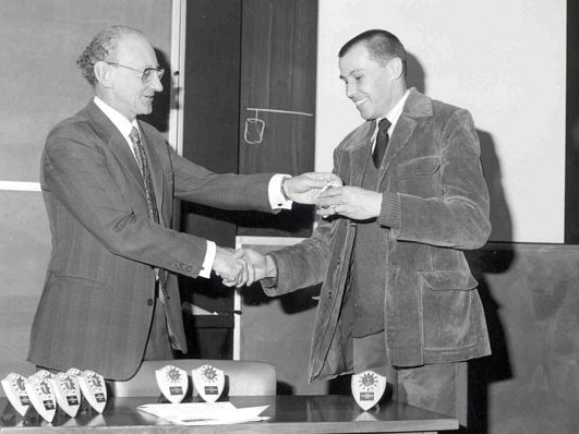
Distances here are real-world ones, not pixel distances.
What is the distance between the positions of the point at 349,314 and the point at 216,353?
99 cm

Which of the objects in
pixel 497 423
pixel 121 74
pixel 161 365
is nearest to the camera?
pixel 161 365

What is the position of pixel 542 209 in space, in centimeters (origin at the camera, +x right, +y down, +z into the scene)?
(126, -4, 444)

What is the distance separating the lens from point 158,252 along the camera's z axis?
2.81 meters

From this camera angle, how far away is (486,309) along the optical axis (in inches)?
167

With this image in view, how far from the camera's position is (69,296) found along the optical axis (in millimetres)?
2733

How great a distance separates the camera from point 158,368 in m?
2.45

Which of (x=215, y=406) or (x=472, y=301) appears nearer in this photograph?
(x=215, y=406)

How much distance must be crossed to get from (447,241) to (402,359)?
0.39m

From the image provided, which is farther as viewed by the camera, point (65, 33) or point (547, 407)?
point (547, 407)

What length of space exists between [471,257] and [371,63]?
1.48m

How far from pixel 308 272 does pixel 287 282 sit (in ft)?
0.31

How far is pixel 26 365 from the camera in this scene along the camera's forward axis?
11.4 ft

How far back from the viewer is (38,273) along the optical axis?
3.52m

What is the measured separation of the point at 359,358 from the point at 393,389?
0.15 meters

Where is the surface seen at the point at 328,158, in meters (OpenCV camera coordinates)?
(0.18, -0.27, 4.07)

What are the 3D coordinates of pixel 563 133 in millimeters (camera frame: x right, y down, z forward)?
(1379, -420, 4499)

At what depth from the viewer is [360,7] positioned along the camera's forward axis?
4.19 m

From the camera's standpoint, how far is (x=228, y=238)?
386 cm

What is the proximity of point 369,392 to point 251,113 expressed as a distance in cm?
205

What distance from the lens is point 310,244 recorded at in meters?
3.25

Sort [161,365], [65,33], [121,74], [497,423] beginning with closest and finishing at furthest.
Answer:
[161,365]
[121,74]
[65,33]
[497,423]
